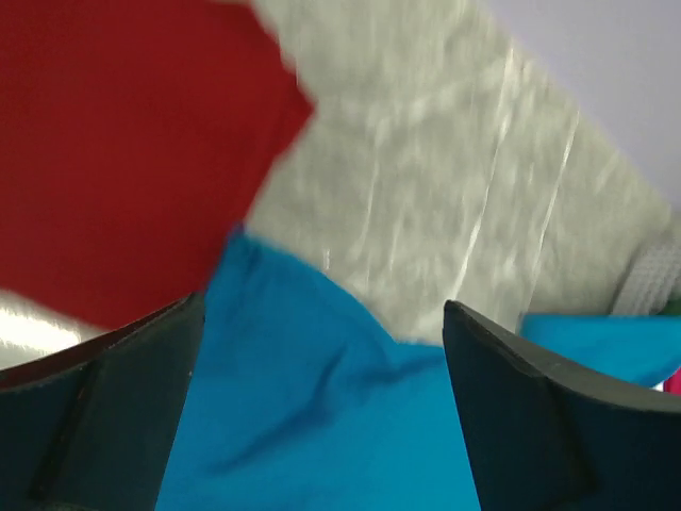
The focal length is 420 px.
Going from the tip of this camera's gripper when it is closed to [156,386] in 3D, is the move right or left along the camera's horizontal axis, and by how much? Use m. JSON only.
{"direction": "left", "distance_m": 0.043}

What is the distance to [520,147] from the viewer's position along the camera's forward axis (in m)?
0.429

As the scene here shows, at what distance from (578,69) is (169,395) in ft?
1.540

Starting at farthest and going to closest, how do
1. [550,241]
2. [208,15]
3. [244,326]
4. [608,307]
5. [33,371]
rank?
[608,307]
[550,241]
[244,326]
[208,15]
[33,371]

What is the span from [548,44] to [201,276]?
0.385m

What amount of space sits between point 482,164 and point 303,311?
0.749 ft

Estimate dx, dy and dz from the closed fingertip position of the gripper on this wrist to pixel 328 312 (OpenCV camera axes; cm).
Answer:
(-0.3, 2.8, 19.9)

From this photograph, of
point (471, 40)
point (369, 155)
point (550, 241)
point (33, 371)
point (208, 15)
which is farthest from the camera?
point (550, 241)

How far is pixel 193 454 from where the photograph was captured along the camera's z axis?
30.5 centimetres

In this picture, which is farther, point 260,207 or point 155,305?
point 260,207

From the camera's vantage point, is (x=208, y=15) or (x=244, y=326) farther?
(x=244, y=326)

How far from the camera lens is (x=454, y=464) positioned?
424 mm

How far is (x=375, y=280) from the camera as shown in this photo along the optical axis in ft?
1.222

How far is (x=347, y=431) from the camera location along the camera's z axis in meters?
0.353

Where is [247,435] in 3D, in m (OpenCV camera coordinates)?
(-0.071, 0.138, 0.321)

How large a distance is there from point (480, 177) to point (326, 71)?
0.184 metres

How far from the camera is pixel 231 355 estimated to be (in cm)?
31.4

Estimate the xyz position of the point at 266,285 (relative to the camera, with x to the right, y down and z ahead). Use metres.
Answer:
(-0.055, 0.021, 0.319)

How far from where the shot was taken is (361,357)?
35.5 cm

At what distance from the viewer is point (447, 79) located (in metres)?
0.377

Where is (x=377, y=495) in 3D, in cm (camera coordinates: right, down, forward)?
(3.7, 22.8, 39.7)

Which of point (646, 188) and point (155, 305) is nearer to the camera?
point (155, 305)

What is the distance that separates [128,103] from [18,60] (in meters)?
0.056

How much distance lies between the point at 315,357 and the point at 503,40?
0.347 metres

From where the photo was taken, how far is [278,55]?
0.284 m

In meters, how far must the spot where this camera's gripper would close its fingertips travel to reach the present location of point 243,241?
0.174

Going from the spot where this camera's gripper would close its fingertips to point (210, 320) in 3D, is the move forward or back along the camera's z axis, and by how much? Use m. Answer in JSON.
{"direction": "forward", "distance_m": 0.151}
